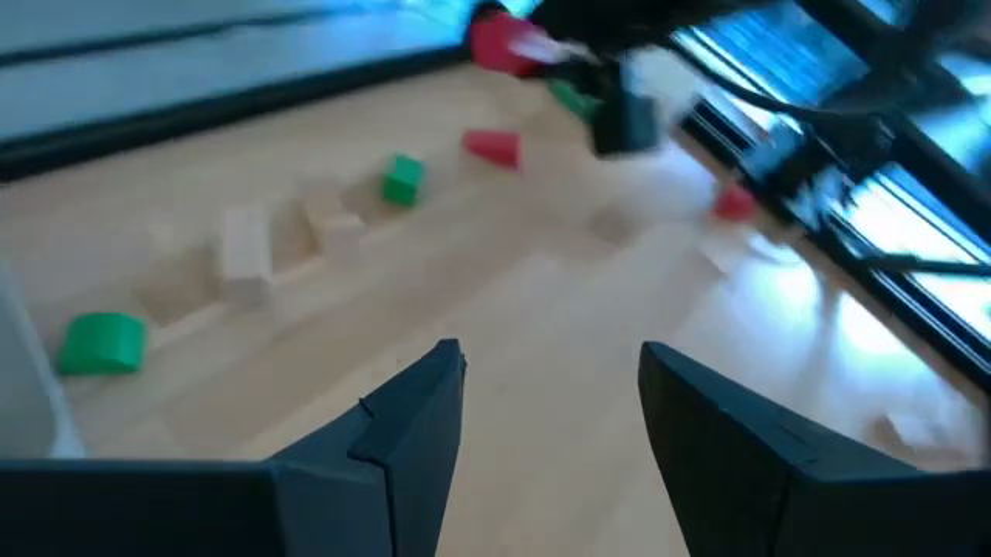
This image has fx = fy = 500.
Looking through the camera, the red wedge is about 20 inches away.
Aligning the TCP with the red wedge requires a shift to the left.
